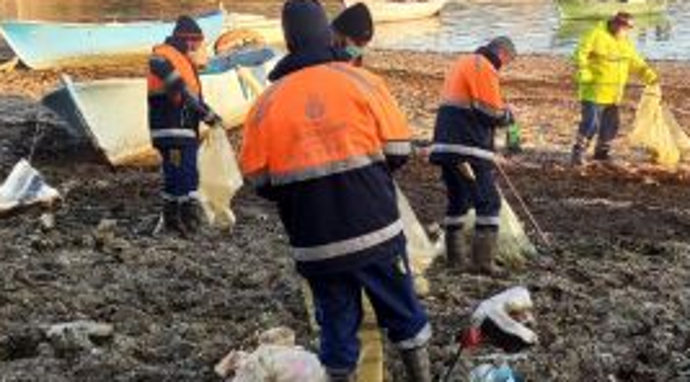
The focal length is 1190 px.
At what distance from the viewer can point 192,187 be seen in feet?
29.6

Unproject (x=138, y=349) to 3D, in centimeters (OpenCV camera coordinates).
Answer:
(-106, 83, 628)

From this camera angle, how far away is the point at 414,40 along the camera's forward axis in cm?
2775

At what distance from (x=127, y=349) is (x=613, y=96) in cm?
684

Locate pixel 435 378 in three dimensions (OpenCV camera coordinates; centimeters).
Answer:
(45, 93, 586)

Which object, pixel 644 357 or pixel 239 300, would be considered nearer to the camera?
pixel 644 357

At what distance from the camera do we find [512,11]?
34.5 m

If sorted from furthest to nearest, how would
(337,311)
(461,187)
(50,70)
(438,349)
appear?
(50,70), (461,187), (438,349), (337,311)

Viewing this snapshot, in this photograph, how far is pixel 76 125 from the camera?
1195cm

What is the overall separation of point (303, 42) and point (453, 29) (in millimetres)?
25303

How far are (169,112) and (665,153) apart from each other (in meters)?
5.10

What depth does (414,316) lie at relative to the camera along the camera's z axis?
5.23 metres

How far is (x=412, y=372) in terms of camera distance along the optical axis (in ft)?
17.3

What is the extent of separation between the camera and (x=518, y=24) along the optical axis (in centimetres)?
3077

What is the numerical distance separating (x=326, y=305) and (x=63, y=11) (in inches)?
1138

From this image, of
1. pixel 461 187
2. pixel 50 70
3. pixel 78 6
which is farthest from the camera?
pixel 78 6

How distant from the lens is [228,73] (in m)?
13.4

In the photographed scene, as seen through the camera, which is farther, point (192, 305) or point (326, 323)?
point (192, 305)

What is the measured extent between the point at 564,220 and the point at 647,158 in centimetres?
299

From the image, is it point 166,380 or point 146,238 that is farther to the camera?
point 146,238

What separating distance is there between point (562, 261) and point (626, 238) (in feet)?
2.94

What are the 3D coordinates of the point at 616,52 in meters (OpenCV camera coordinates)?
(2.65, -1.36, 11.54)

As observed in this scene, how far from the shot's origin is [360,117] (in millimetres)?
5057
